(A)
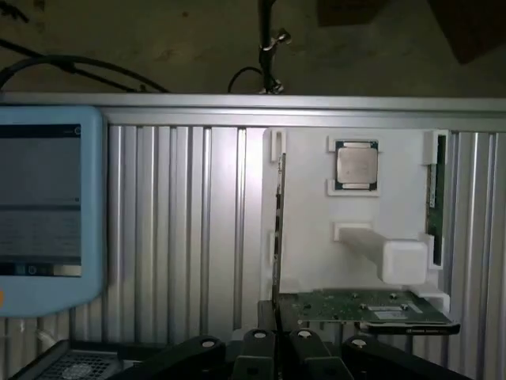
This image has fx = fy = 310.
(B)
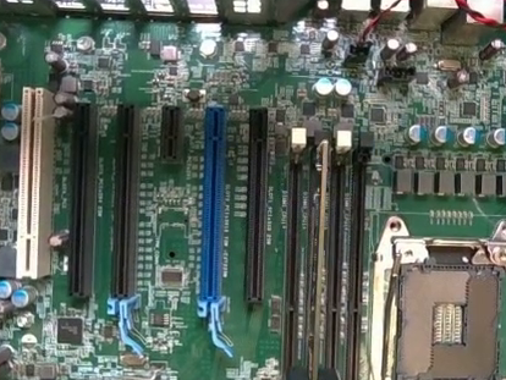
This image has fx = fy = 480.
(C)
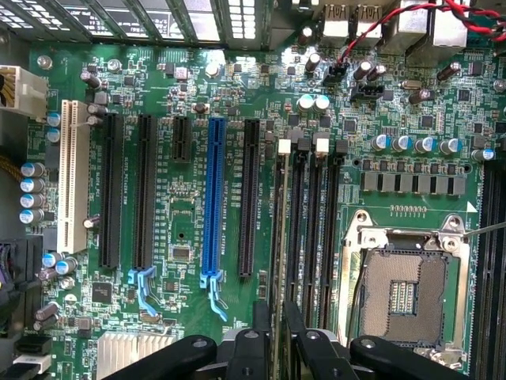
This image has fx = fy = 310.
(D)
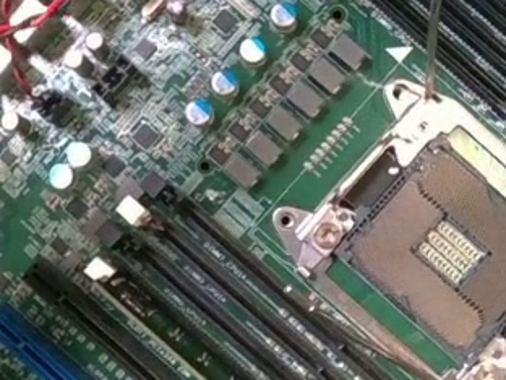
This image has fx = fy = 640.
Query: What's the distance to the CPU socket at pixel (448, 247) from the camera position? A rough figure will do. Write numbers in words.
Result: Eight inches
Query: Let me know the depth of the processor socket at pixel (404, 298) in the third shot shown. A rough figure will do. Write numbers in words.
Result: Seven inches
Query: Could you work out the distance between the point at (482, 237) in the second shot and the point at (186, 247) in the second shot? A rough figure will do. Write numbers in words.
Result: Six inches
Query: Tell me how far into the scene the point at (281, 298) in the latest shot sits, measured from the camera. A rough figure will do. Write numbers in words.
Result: Eight inches
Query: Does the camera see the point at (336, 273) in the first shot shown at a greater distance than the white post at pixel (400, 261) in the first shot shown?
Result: Yes
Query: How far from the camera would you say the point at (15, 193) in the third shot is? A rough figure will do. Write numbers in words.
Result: Seven inches
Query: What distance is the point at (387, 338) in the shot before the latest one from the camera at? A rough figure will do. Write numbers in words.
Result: Seven inches
